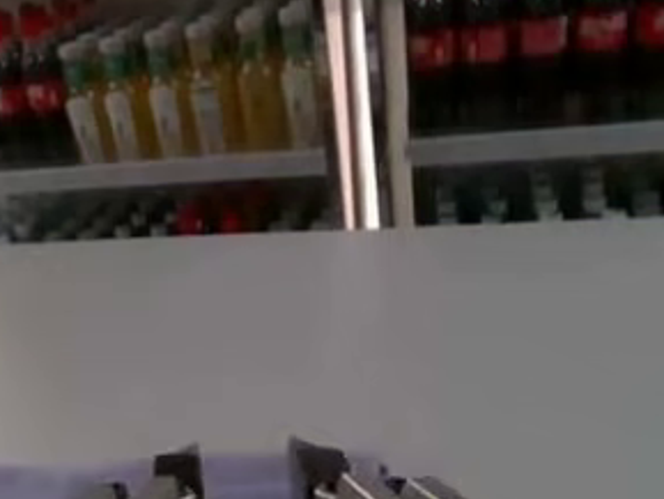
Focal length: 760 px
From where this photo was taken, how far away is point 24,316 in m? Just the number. 0.554
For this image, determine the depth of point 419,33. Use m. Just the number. 1.056
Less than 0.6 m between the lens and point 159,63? No.
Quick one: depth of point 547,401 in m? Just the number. 0.400
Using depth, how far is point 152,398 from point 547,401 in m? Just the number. 0.216
